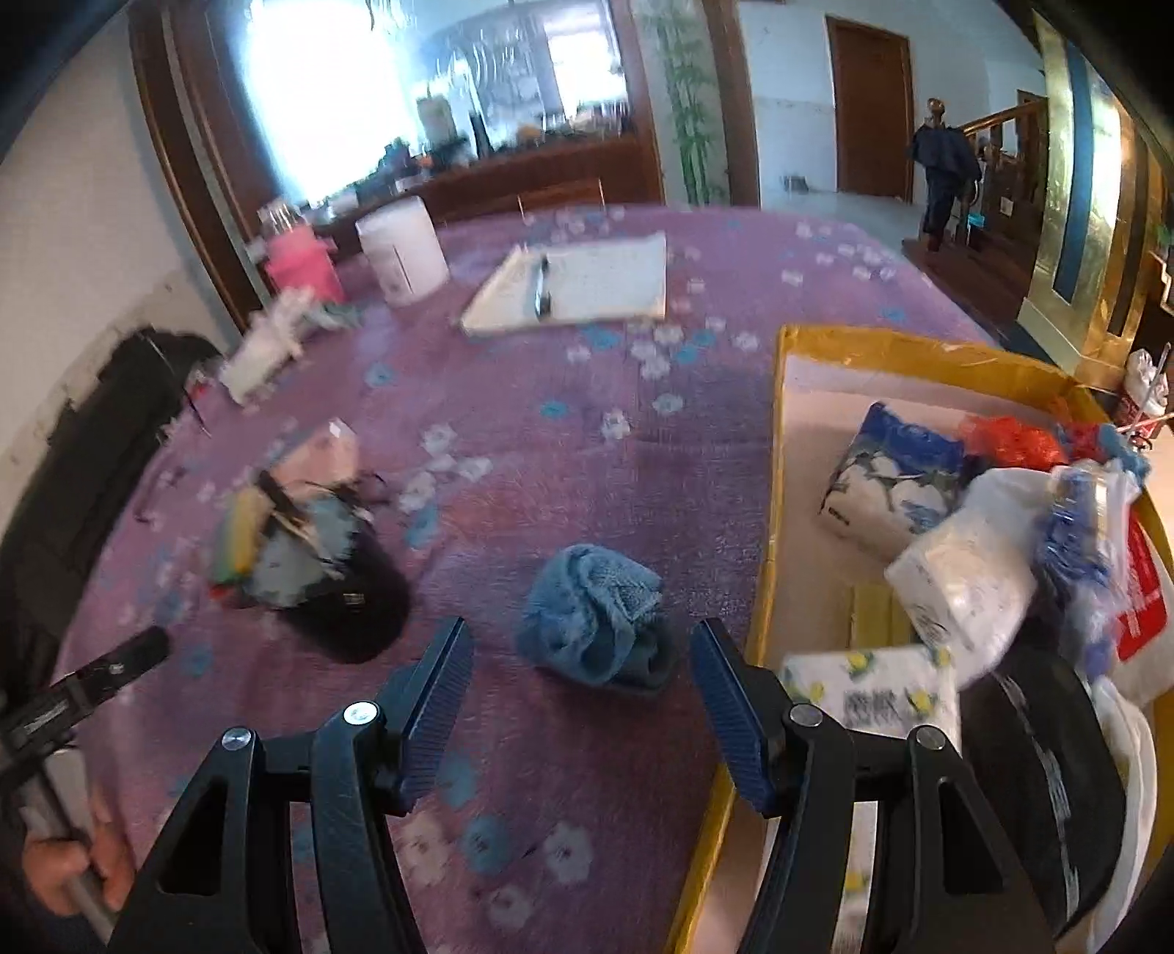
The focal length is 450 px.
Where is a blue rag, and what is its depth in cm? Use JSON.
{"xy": [593, 624], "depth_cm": 13.3}
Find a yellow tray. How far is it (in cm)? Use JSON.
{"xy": [939, 362], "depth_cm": 18.7}
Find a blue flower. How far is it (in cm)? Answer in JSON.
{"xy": [486, 839], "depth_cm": 12.4}
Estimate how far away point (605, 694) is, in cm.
15.4
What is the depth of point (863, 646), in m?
0.127
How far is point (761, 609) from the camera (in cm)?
12.4
